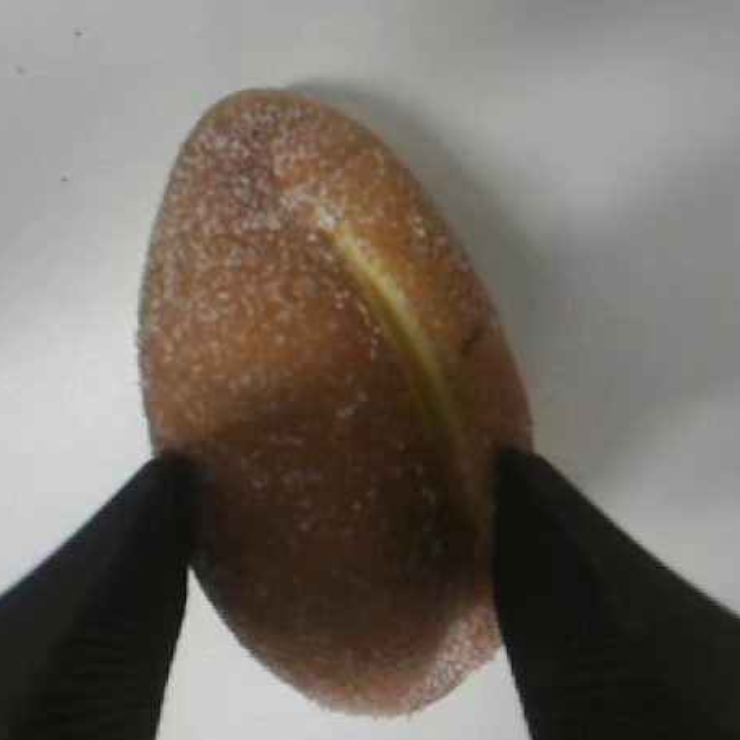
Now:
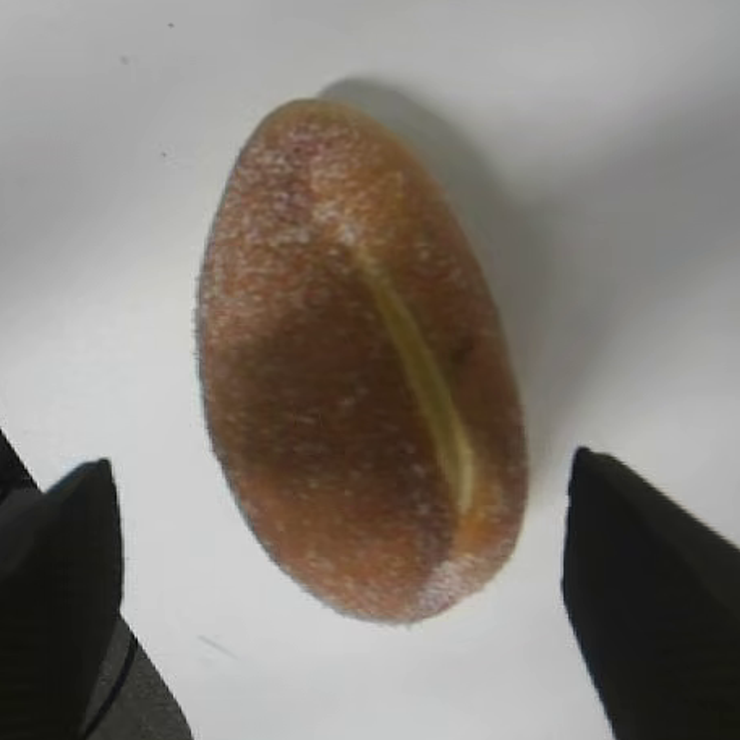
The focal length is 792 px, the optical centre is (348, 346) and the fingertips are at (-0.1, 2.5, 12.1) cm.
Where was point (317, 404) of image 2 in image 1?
[307, 419]
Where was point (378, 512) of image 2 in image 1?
[385, 555]
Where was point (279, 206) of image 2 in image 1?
[240, 192]
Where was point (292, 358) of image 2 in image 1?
[273, 363]
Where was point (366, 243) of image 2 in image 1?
[350, 224]
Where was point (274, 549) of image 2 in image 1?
[252, 626]
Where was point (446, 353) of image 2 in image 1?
[452, 345]
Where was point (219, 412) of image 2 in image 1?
[178, 446]
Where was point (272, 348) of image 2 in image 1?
[247, 354]
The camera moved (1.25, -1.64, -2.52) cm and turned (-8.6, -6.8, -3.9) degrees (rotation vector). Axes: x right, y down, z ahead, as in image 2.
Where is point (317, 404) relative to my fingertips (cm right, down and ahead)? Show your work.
In image 1: (307, 419)
Lens distortion: small
Without the rotation = (307, 419) rotated by (8.6, 6.8, 3.9) degrees = (400, 300)
Disparity in y = 300 - 404 = -104 px
Pixels from centre = 300 - 346 = -46 px
Depth = (focal length * move down - pixels from centre * move ahead) / disparity = (792 * (-1.64) - (-46) * (-2.52)) / (-104) = (-1298.88 - 115.92) / (-104) = -1414.8 / (-104) = 13.6 cm
Right of the camera = (x - centre x) * depth / focal length = (317 - 348) * 13.6 / 792 = -0.5 cm
Down from the camera = (y - centre y) * depth / focal length = (404 - 346) * 13.6 / 792 = 1.0 cm
From the fingertips = (right, down, depth) - fingertips = (-0.5, 1.0, 13.6) - (-0.1, 2.5, 12.1) = (-0.4, -1.5, 1.5) cm
Between the fingers? no
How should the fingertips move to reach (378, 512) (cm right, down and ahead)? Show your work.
In image 1: (385, 555)
Lens distortion: small
Without the rotation = (385, 555) rotated by (8.6, 6.8, 3.9) degrees = (468, 439)
Disparity in x = 468 - 378 = 90 px
Pixels from centre = 468 - 348 = 120 px
Depth = (focal length * move right - pixels from centre * move ahead) / disparity = (792 * 1.25 - 120 * (-2.52)) / 90 = (990 - (-302.4)) / 90 = 1292.4 / 90 = 14.4 cm
Right of the camera = (x - centre x) * depth / focal length = (378 - 348) * 14.4 / 792 = 0.5 cm
Down from the camera = (y - centre y) * depth / focal length = (512 - 346) * 14.4 / 792 = 3.0 cm
From the fingertips = (right, down, depth) - fingertips = (0.5, 3.0, 14.4) - (-0.1, 2.5, 12.1) = (0.6, 0.5, 2.3) cm
Between the fingers? no
